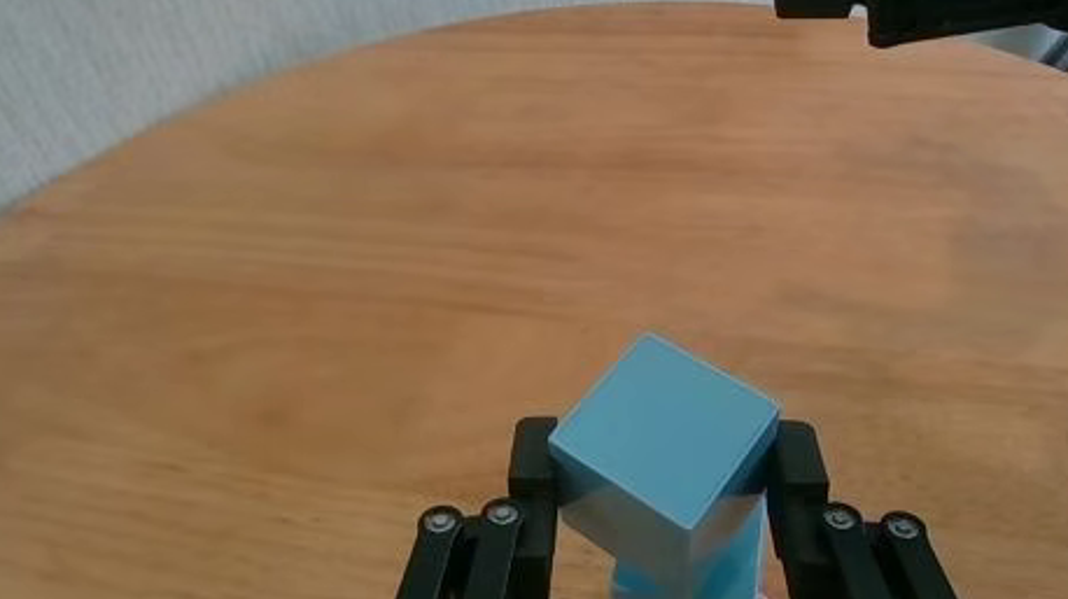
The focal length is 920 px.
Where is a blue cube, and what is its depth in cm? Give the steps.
Location: (656, 455)
Edge pixels: (602, 547), (719, 370)
Apparent size = √((719 - 602)² + (547 - 370)²) = 212 px
Physical size ≈ 4.0 cm
Depth = focal length × physical size / apparent size = 920 × 4.0 / 212 = 17.4 cm
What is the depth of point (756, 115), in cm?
40.5
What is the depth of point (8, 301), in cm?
36.4
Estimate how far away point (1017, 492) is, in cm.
25.6
